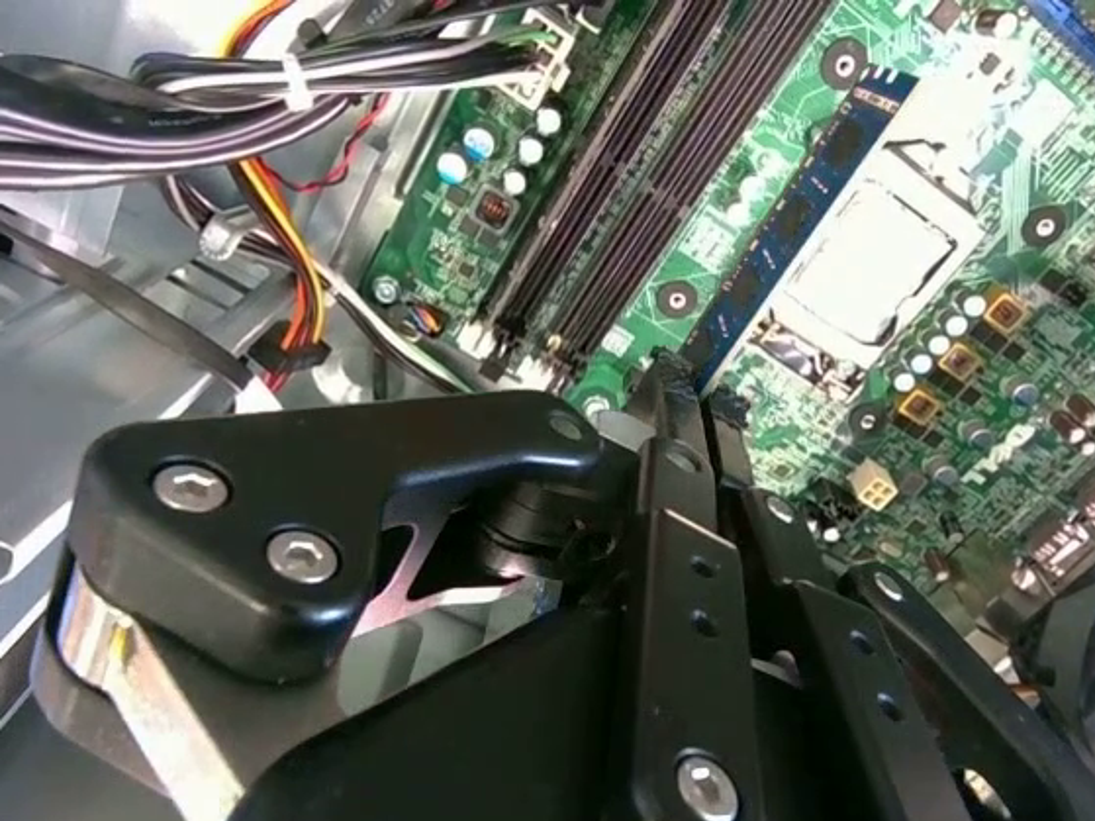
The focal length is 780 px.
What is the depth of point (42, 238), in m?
0.15
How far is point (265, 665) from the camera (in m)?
0.07
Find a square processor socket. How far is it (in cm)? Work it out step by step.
Position in the image: (886, 249)
Endpoints: (818, 345), (940, 179)
Span in pixels = √((940 − 818)² + (345 − 179)²) = 206 px
Real span ≈ 5.4 cm
Depth = focal length × real span ÷ span in pixels = 780 × 5.4 ÷ 206 = 20.4 cm
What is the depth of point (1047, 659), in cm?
22.0
